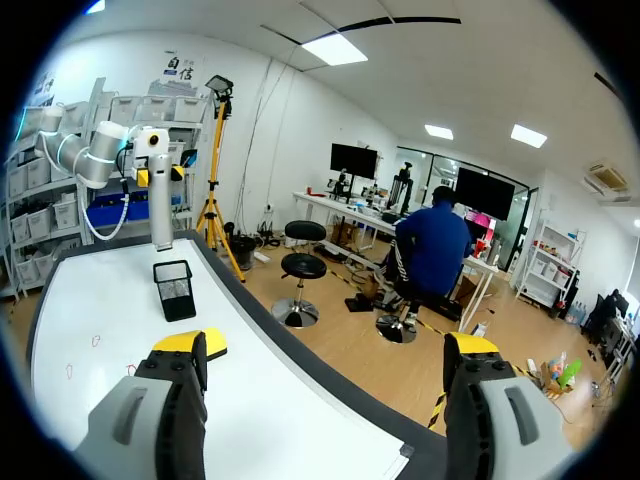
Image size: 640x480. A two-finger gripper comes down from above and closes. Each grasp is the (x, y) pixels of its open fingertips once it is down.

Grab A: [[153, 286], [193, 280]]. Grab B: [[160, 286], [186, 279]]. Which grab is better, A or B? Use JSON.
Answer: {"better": "A", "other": "too_narrow"}

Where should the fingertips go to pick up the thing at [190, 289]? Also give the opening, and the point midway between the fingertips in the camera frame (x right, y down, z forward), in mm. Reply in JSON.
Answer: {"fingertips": [[153, 286], [193, 279]], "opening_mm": 90, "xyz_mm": [-302, 76, 335]}

